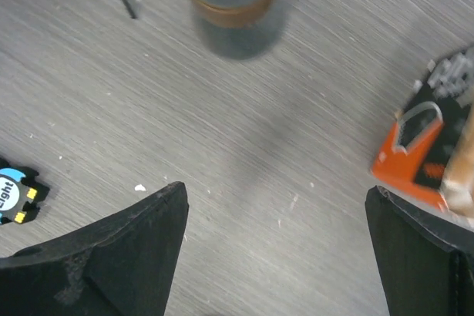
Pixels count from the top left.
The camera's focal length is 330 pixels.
From the fingertips, the nearer of the small owl toy at (1,189) and the orange-and-black filter box at (417,150) is the orange-and-black filter box.
